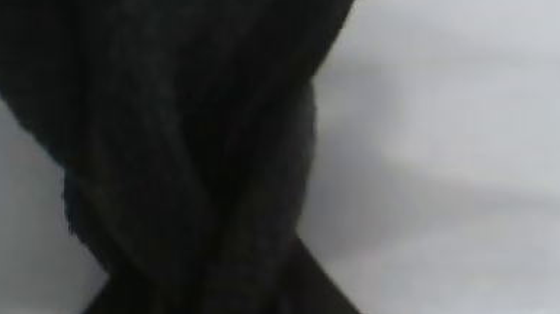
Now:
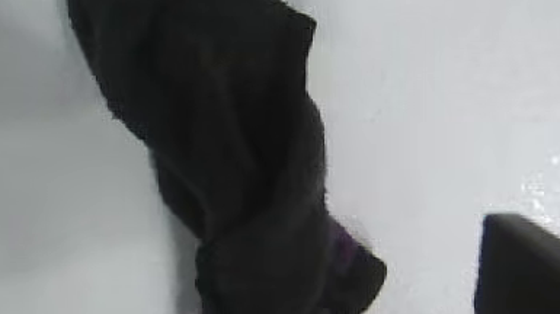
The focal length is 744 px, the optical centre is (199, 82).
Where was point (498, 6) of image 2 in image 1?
out of view
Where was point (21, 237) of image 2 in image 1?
out of view
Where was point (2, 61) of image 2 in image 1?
out of view
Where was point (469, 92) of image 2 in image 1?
out of view
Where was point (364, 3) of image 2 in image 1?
out of view
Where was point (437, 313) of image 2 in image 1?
out of view
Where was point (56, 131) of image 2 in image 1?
out of view
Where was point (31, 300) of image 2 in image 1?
out of view
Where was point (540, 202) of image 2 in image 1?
out of view
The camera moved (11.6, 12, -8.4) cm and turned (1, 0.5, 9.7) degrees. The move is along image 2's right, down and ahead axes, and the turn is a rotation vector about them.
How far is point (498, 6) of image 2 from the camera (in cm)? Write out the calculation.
Same point in image 1: out of view, so can't triangulate
Depth ≈ 20.2 cm
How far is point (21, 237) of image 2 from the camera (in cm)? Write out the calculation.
Same point in image 1: out of view, so can't triangulate
Depth ≈ 20.9 cm
